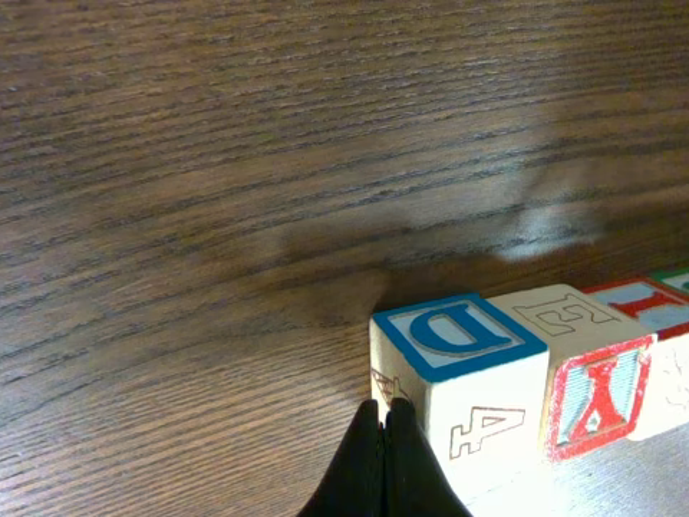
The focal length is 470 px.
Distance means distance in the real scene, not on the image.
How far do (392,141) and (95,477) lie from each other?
0.095m

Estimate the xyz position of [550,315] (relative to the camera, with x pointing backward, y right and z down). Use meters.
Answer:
(-0.110, 0.050, 0.014)

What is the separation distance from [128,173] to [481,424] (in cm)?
8.2

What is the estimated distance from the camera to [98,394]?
0.098 metres

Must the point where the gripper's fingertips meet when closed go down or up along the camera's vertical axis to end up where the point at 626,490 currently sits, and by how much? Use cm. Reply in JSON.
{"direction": "down", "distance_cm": 6.0}

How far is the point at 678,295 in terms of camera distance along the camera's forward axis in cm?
12.4

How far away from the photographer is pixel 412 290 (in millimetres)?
112

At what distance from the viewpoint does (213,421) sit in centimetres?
10.8

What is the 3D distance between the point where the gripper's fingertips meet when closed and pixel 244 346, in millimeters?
34

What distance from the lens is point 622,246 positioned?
0.130 m

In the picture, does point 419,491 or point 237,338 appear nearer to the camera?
point 419,491

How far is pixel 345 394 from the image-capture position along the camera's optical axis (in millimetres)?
117

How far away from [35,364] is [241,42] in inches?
2.78

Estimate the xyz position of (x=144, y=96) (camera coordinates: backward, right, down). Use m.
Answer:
(-0.083, -0.034, -0.028)

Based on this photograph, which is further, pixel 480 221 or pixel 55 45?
pixel 480 221

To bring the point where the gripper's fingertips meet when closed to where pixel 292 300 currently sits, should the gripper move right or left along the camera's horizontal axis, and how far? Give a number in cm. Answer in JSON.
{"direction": "left", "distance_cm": 1.9}

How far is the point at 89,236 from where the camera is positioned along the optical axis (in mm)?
87

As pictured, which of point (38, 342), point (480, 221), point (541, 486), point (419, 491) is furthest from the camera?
point (541, 486)

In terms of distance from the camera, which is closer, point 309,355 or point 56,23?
point 56,23

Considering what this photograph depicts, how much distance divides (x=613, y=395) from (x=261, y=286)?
0.083 meters

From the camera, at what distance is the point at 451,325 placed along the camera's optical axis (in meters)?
0.103

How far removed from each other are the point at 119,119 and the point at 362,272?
0.055 m

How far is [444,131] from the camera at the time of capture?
10.1 cm

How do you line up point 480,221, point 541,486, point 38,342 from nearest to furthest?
point 38,342, point 480,221, point 541,486

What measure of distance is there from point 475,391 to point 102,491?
0.083 meters

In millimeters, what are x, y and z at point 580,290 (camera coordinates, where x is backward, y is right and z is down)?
(-130, 69, 9)

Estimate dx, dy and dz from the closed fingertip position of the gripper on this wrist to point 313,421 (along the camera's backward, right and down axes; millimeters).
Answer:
(-21, -16, 6)
